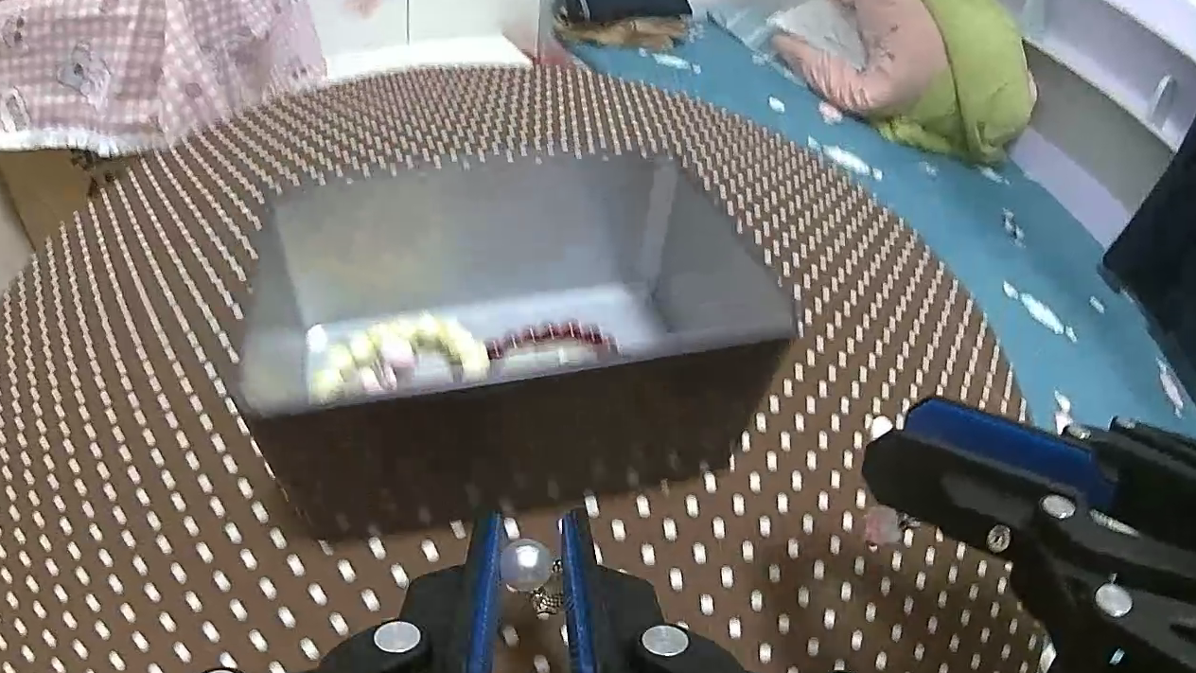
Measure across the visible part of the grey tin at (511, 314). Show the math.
Physical size ≈ 11.9 cm
Opposite edges: (490, 157), (537, 508)
Apparent size = √((537 − 490)² + (508 − 157)²) = 354 px
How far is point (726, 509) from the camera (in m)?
0.185
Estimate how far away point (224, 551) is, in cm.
16.5
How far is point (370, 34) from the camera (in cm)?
138.4
